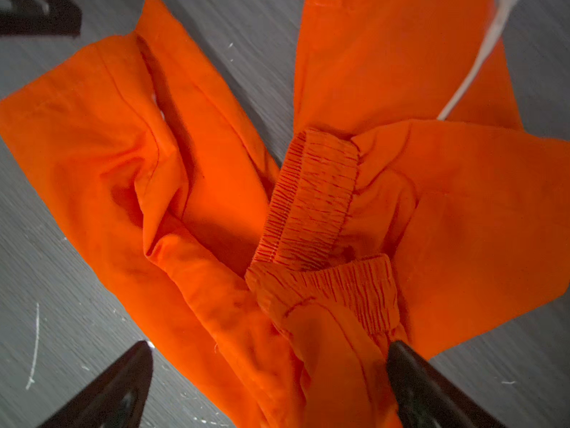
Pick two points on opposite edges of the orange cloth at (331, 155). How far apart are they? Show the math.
Real span: about 35.8 cm
Opposite edges: (134, 320), (484, 29)
Span in the image = sqrt((484 - 134)^2 + (320 - 29)^2) = 455 px
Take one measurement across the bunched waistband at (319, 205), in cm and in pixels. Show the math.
Real span: about 6.0 cm
Opposite edges: (274, 192), (347, 214)
Span in the image = sqrt((347 - 274)^2 + (214 - 192)^2) = 76 px
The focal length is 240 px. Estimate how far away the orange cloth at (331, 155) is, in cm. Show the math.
Distance from the camera = focal length * real span / span in the image = 240 * 35.8 / 455 = 18.9 cm
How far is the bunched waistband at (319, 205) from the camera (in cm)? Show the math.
Distance from the camera = focal length * real span / span in the image = 240 * 6.0 / 76 = 18.9 cm
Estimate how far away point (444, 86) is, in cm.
20.3
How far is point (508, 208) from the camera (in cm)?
17.8
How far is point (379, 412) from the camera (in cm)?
8.8
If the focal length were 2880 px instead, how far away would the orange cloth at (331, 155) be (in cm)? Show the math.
Distance from the camera = focal length * real span / span in the image = 2880 * 35.8 / 455 = 226.6 cm
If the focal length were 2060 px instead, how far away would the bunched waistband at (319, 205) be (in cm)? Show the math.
Distance from the camera = focal length * real span / span in the image = 2060 * 6.0 / 76 = 162.6 cm
